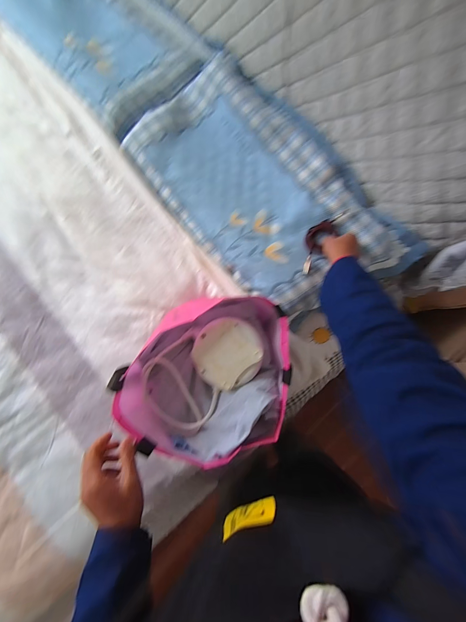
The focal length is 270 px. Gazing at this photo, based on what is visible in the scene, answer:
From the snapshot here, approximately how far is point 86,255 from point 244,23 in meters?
0.635

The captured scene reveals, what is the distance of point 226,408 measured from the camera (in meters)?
0.443

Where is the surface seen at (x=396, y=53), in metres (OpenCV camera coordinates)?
(0.260, -0.409, 0.424)

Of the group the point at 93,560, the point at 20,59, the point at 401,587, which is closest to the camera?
the point at 401,587

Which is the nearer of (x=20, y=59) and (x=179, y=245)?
(x=179, y=245)

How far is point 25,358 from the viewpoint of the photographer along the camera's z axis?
65.6 centimetres

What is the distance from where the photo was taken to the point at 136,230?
67.9 centimetres

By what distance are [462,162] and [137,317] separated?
2.320ft

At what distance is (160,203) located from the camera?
0.657 m

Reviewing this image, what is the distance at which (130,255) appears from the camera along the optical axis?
67.3cm

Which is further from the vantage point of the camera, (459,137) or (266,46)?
(266,46)

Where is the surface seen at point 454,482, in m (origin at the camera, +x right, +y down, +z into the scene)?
(0.149, 0.116, 0.180)

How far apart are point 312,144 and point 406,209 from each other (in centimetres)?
25.2

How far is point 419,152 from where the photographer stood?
48.1 cm

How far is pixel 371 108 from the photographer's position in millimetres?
502

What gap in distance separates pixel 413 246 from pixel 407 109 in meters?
0.265

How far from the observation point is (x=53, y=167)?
2.282 ft

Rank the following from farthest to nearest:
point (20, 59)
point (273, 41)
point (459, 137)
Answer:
point (20, 59) → point (273, 41) → point (459, 137)

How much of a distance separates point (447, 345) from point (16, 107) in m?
1.355

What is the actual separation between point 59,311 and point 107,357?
6.77 inches

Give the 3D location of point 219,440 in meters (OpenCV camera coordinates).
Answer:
(-0.022, 0.210, 0.433)

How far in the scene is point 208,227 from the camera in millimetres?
617

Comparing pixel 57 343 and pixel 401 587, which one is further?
pixel 57 343
